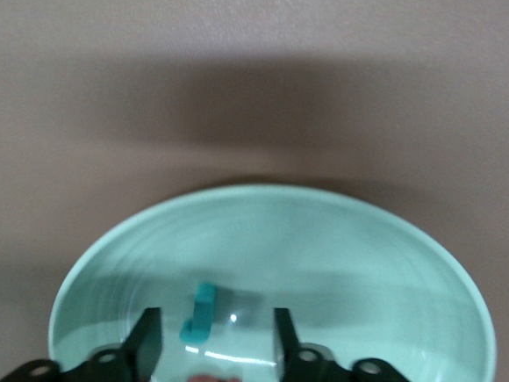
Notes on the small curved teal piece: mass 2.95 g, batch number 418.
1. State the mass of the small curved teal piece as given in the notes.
The small curved teal piece has a mass of 2.95 g.
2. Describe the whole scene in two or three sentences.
A mint-green plate or shallow bowl sits on a plain brownish-grey surface, with a small curved teal piece inside it. Two black gripper fingers reach in from the bottom edge, and a bit of something reddish shows between them. A soft dark shadow falls across the surface behind the dish.
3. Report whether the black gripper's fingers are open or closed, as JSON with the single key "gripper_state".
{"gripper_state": "open"}
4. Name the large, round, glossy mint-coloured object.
It is a plate or shallow bowl.
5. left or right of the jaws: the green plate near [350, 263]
right
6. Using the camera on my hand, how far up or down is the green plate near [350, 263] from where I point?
3.3 centimetres up
